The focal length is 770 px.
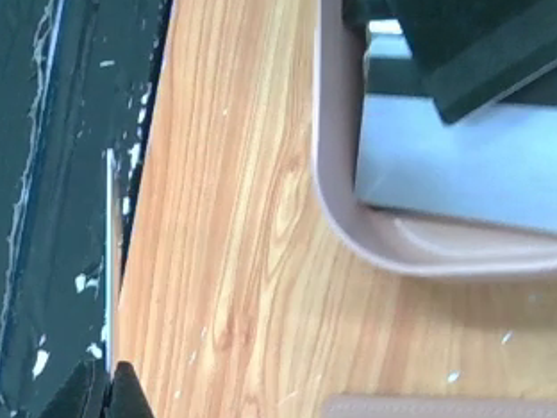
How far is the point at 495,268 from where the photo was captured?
235 millimetres

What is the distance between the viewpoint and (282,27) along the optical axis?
1.059 ft

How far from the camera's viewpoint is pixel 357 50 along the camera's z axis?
0.925 feet

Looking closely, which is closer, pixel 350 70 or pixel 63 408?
pixel 63 408

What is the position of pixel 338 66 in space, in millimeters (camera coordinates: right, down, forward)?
(18, -47, 272)

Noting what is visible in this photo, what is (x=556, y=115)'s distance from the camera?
244 mm

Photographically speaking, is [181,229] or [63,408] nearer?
[63,408]

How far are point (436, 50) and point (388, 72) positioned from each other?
0.68 inches

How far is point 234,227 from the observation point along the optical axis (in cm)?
31.5

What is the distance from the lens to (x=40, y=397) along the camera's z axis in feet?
1.14

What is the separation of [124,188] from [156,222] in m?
0.03

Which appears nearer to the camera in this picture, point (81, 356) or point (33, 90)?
point (81, 356)

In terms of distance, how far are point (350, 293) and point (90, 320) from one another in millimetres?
126

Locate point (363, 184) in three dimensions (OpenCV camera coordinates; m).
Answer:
(0.027, -0.008, 0.274)

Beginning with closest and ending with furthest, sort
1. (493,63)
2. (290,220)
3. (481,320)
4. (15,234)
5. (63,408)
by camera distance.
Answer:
1. (63,408)
2. (493,63)
3. (481,320)
4. (290,220)
5. (15,234)

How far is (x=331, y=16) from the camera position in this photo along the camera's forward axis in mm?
271

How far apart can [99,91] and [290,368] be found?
16.4cm

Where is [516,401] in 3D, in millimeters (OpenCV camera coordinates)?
(73, 60, 251)

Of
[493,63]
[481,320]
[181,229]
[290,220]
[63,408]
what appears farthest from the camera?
[181,229]

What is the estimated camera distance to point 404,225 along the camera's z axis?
274 millimetres

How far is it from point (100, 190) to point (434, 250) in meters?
0.16

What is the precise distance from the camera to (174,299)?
32.2cm

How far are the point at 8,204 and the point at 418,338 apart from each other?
0.22m
